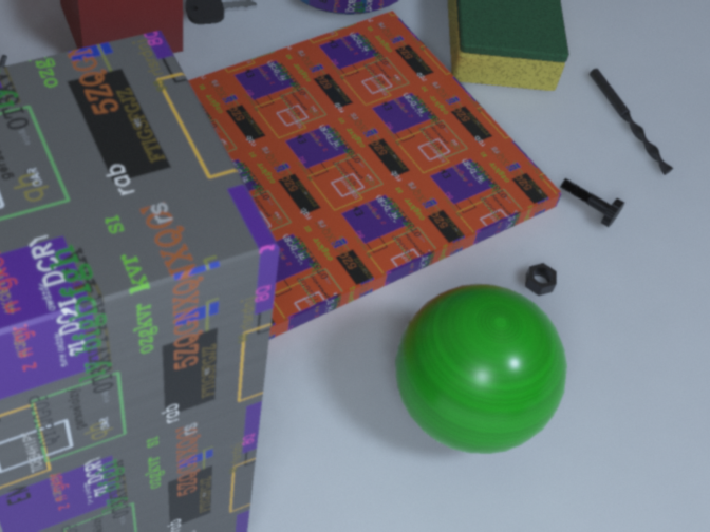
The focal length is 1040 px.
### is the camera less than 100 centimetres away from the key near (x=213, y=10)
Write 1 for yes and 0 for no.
1

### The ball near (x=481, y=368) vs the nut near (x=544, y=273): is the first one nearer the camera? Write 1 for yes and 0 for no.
1

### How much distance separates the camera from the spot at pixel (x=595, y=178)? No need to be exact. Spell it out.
Fifty-three centimetres.

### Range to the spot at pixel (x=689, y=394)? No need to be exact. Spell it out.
Forty-six centimetres.

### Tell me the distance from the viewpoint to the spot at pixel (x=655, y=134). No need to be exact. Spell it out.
Fifty-five centimetres.

